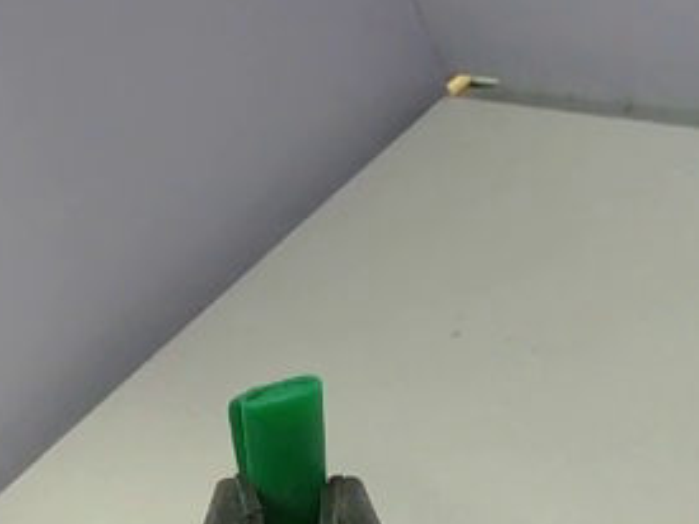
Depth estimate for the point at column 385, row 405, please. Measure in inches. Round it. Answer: Roughly 23 in from the viewpoint.
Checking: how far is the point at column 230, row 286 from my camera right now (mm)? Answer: 825 mm, roughly.
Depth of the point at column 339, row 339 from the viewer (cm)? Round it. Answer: It's 67 cm away.
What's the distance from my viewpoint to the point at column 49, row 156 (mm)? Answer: Somewhere near 717 mm.
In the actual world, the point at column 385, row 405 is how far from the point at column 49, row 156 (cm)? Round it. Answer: Around 31 cm.
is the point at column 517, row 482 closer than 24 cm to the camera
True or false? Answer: False.
